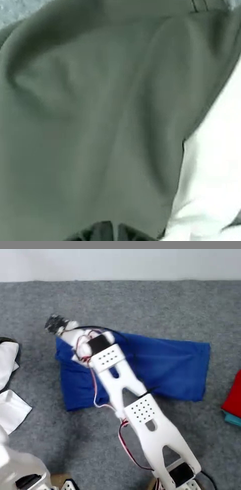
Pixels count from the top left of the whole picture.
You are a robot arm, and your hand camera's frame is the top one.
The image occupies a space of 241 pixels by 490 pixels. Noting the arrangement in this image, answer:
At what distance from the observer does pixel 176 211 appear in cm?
26.4

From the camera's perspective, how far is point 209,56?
10.01 inches

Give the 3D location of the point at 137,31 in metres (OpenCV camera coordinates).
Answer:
(0.010, -0.050, 0.267)

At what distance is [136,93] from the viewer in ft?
0.84

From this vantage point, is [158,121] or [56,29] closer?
[158,121]

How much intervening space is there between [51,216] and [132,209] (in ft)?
0.15

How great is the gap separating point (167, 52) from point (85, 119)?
5.9cm

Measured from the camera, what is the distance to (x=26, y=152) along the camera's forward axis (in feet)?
0.84

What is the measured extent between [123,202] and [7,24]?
0.525 feet

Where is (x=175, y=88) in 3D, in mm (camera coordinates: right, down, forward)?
(31, -18, 256)

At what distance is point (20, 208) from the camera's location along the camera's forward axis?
0.25m

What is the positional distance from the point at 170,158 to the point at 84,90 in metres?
0.06

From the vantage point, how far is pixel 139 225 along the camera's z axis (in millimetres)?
249

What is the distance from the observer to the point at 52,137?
0.26 meters

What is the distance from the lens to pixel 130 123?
0.25 meters

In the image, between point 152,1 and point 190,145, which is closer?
point 190,145

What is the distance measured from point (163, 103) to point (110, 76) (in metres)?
0.03

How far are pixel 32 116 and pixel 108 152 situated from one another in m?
0.05

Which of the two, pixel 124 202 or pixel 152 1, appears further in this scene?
pixel 152 1

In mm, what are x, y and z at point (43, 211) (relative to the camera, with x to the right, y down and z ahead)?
(-42, 50, 250)

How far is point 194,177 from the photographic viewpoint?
10.74 inches
